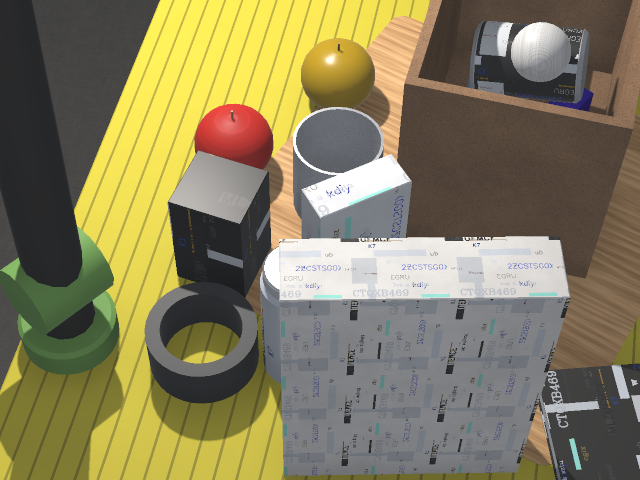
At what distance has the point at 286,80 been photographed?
1.387 meters

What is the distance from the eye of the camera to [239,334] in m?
1.172

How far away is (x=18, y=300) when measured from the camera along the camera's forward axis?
3.580ft

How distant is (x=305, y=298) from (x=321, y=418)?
0.564 ft

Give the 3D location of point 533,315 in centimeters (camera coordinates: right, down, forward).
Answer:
(15.5, 5.5, 89.4)

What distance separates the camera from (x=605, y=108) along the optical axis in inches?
53.62

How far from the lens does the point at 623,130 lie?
3.459 ft

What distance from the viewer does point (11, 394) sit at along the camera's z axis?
1.139m

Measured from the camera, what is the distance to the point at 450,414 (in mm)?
1009

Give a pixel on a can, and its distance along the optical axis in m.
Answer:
[506, 77], 1.222 m

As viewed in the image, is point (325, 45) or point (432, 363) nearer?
point (432, 363)

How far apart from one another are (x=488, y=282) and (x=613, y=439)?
29.5cm

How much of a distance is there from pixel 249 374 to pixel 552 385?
0.916 feet

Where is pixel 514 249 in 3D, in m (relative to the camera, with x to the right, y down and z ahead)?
(0.143, 0.007, 0.902)

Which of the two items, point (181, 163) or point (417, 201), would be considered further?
point (181, 163)

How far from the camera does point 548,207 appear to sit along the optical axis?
1157 mm

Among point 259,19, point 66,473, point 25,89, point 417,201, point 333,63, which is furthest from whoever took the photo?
point 259,19

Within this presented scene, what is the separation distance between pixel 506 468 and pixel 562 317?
24.1cm
